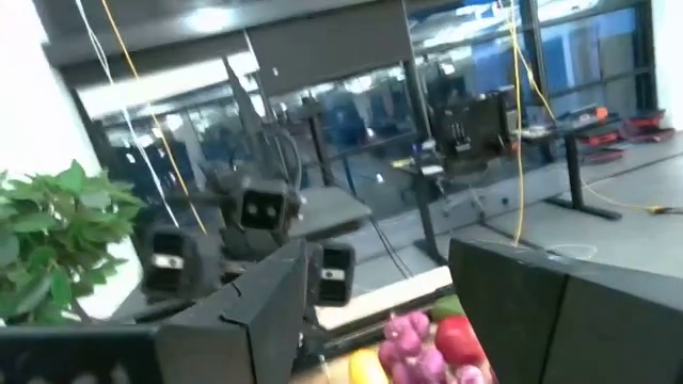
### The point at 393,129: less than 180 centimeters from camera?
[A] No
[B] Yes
[A] No

